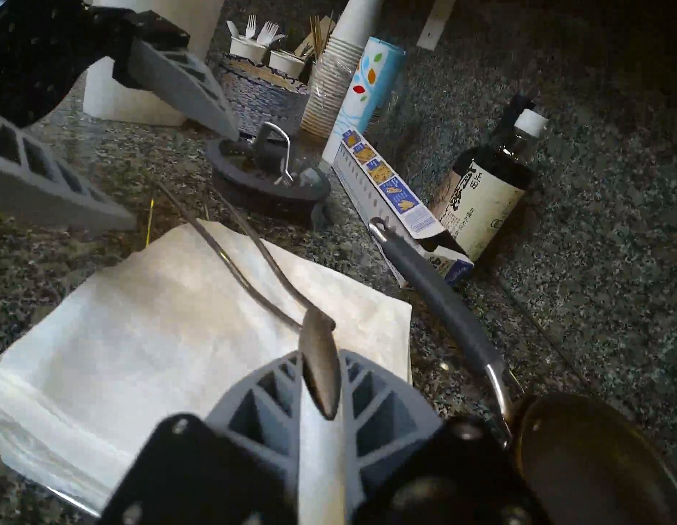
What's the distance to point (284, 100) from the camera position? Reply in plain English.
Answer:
Seen from the camera, point (284, 100) lies at a depth of 54.0 centimeters.
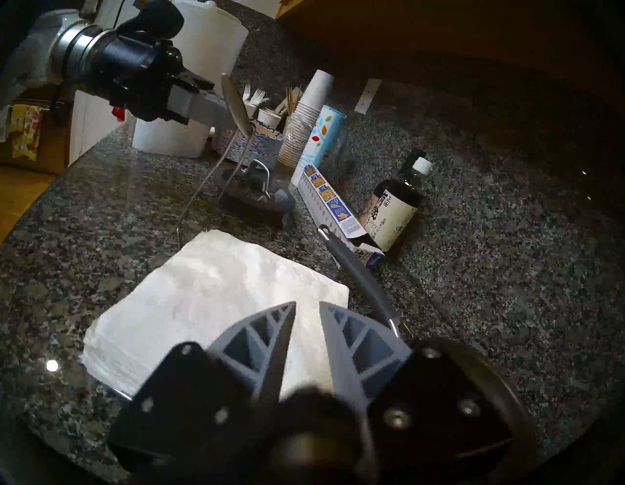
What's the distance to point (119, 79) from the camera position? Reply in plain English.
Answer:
Seen from the camera, point (119, 79) lies at a depth of 17.8 centimeters.
